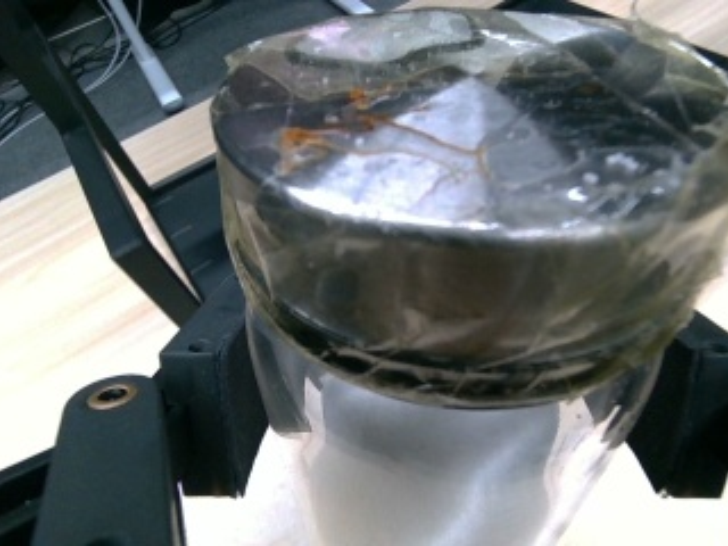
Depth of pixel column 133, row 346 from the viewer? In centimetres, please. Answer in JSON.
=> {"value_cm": 34.1}
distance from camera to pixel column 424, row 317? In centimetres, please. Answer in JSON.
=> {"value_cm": 4.9}
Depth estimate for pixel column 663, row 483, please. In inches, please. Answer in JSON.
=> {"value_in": 3.0}
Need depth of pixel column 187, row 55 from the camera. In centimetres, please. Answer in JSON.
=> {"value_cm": 182.0}
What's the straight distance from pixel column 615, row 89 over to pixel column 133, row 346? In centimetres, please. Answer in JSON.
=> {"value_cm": 34.6}
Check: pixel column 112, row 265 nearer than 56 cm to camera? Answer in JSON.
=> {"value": true}
